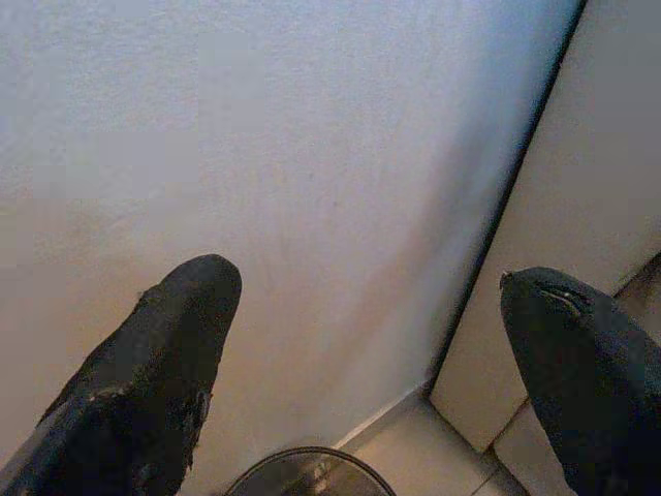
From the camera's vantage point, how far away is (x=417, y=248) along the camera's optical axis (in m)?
0.427

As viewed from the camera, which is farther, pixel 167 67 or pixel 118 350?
pixel 167 67

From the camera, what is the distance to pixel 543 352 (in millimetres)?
81

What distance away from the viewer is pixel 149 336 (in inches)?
2.58

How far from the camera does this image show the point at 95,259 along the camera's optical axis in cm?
20.7

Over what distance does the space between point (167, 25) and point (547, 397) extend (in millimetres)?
183

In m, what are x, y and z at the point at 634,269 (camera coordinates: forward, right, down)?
(0.378, 0.270, 0.018)

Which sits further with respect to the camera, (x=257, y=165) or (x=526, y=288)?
(x=257, y=165)

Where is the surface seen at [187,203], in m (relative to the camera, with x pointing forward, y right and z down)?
(0.222, -0.078, -0.024)

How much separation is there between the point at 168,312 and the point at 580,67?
39.4 cm

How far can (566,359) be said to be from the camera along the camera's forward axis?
0.244 ft

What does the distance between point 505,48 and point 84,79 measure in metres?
0.285

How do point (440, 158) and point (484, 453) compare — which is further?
point (484, 453)

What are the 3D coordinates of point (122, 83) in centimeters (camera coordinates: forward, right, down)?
(16.9, -8.7, -6.8)

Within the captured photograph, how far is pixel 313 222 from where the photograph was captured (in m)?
0.302

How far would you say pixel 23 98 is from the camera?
15.2cm

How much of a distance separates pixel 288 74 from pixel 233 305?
0.509ft

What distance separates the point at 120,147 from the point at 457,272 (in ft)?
1.435

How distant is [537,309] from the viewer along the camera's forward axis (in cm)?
8.5

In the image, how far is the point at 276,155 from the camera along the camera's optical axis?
24.2 cm

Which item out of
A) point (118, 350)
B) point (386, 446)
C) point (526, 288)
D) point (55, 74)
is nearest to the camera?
point (118, 350)

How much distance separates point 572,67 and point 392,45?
7.78 inches

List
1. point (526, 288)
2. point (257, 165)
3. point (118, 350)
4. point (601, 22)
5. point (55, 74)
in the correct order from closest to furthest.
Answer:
point (118, 350) < point (526, 288) < point (55, 74) < point (257, 165) < point (601, 22)
